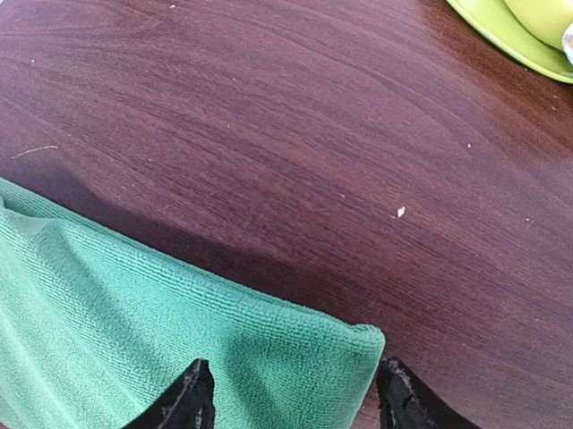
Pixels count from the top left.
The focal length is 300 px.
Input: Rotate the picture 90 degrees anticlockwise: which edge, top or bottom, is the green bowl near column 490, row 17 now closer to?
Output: top
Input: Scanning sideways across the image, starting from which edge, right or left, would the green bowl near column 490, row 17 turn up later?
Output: left
